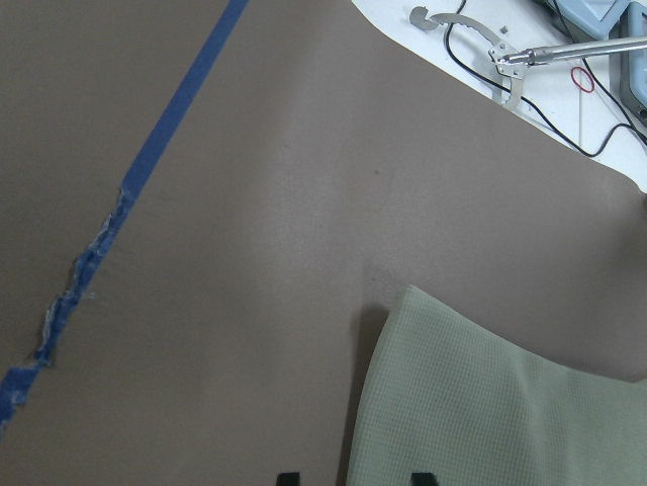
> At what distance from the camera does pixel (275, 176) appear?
Roughly 0.263 m
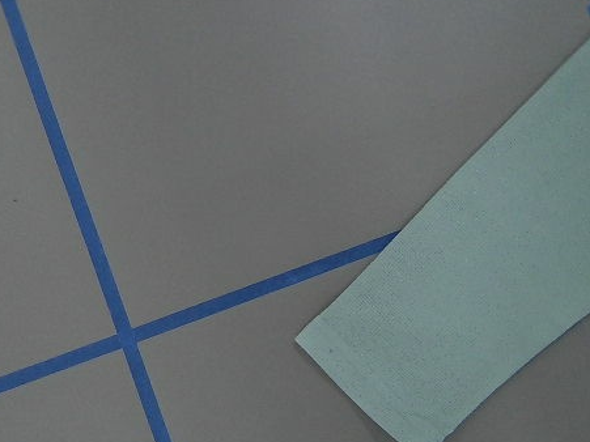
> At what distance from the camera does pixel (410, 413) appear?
Roughly 0.421 m
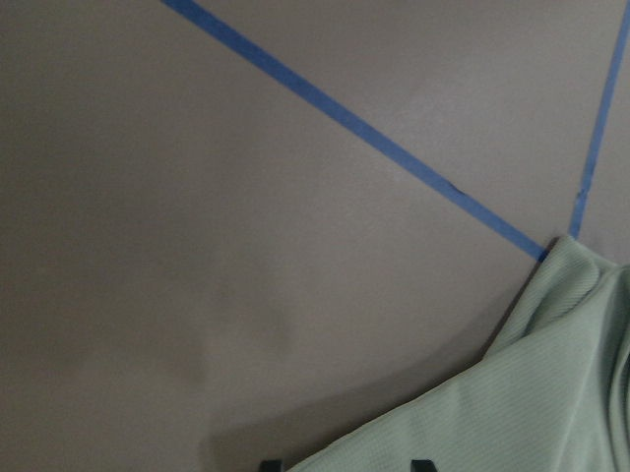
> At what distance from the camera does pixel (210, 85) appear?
Roughly 0.209 m
